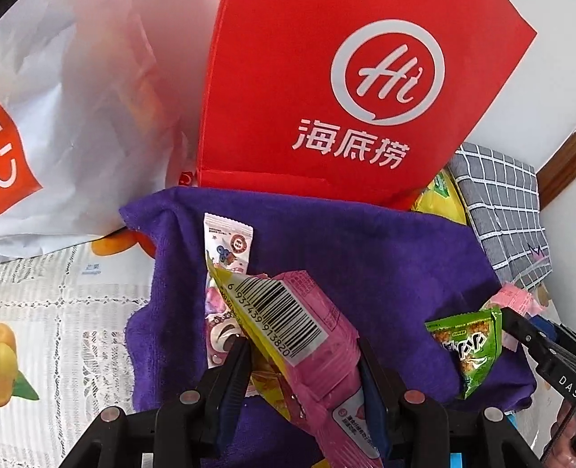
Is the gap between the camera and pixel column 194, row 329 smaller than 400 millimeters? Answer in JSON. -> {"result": true}
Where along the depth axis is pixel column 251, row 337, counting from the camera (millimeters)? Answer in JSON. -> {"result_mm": 95}
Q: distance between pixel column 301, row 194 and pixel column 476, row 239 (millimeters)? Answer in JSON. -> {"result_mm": 223}
